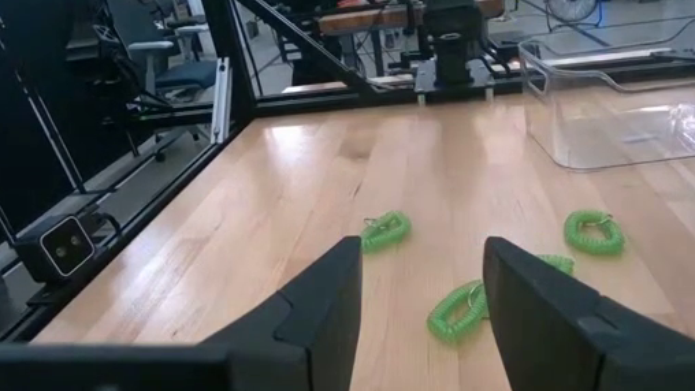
From where the camera stands, is the spot at pixel column 179, row 175 or the spot at pixel column 323, row 358 closer? Answer: The spot at pixel column 323, row 358.
I want to know how far the spot at pixel column 249, row 82 is from the spot at pixel column 116, row 257. A rough figure will do. Answer: Approx. 43 cm.
How far does the camera sit from the spot at pixel column 26, row 166? A rough figure will do. Answer: Approx. 282 cm.
What distance separates the spot at pixel column 26, row 166 from the spot at pixel column 344, row 313? A rough figure will do. Answer: Approx. 336 cm.
how far away is the spot at pixel column 116, row 257 from the camera in this shot
A rough figure will do. Answer: Approx. 46 cm.
Which is the far one, the spot at pixel column 249, row 82 or the spot at pixel column 279, row 200? Answer: The spot at pixel column 249, row 82.
How long would a straight line from the spot at pixel column 279, row 200 to the spot at pixel column 323, row 358 be? A rough figure will do. Answer: Approx. 44 cm.
Is it more than 10 cm from the camera to the spot at pixel column 344, row 313? (Y/N) Answer: N.
